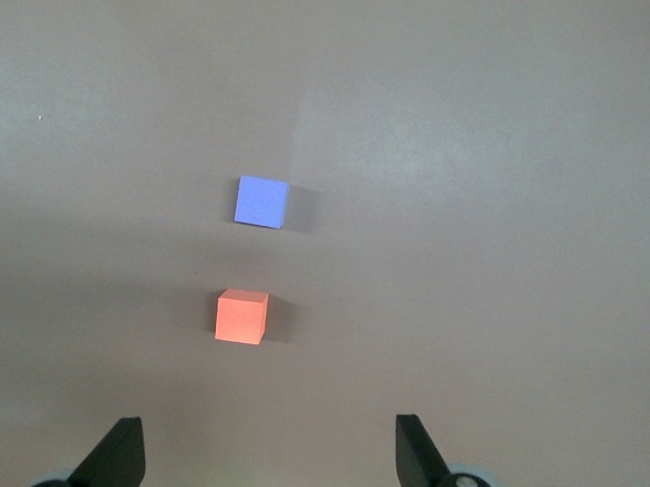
Along the tool's pointing axis, how far past the tip is the sky-blue cube, in m? Answer in JSON.
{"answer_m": 0.41}
Gripper needs to face the sky-blue cube. What's the shift across and up/down, in m? Answer in JSON. Positive means left and up.
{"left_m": 0.03, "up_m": 0.10}
Is the orange block left or right of the gripper, and by how much, in m? Answer in JSON. Count left as positive.
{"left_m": 0.06}
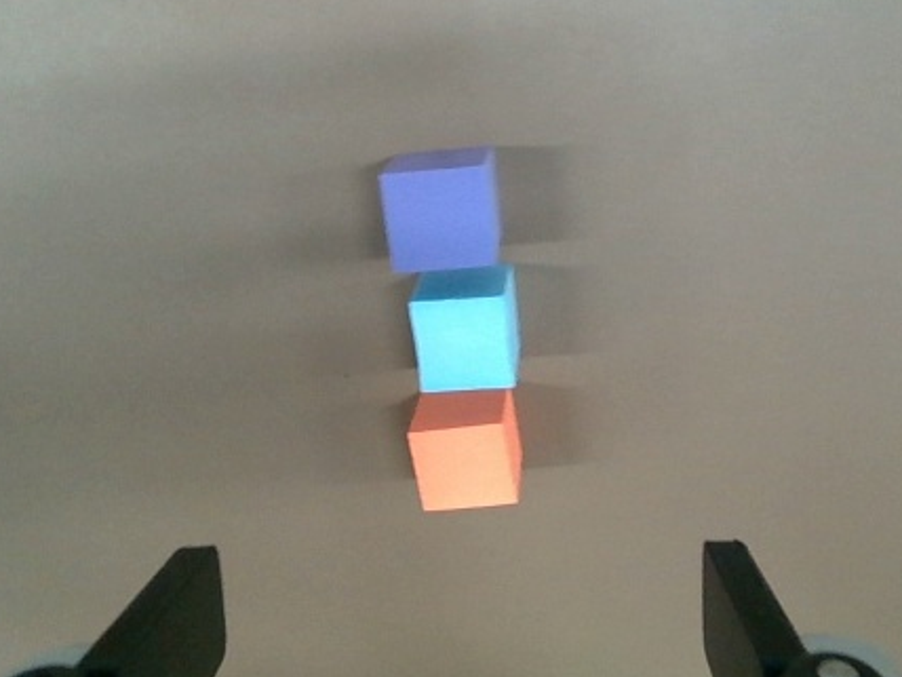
Along the tool's pointing axis, how far past the tip is the orange block at pixel 462,433, in m? Answer in JSON.
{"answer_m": 0.35}
Is the blue block at pixel 462,308 left or right of the gripper, and by how much, in m? Answer in JSON. Count left as positive.
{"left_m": 0.02}
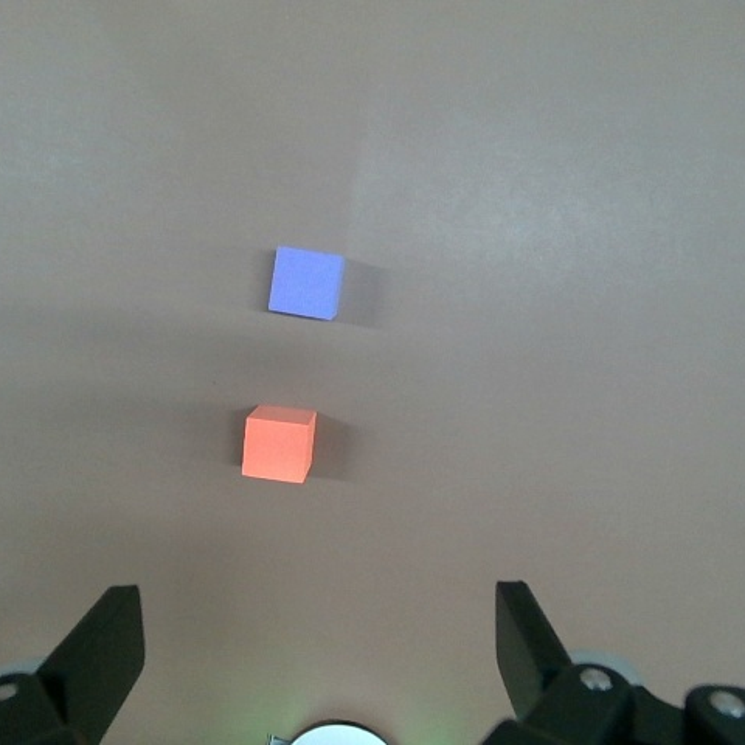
Along the tool's pointing axis, how far past the tip is the sky-blue cube, in m? Answer in JSON.
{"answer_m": 0.41}
Is the orange block left or right of the gripper, and by how much, in m? Answer in JSON. Positive means left.
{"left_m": 0.06}
